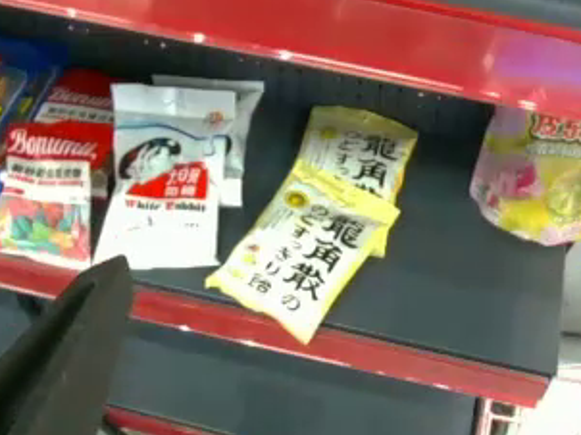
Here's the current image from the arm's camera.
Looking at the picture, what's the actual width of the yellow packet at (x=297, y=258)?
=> Something like 0.120 m.
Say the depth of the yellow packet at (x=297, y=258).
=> Somewhere near 0.678 m.
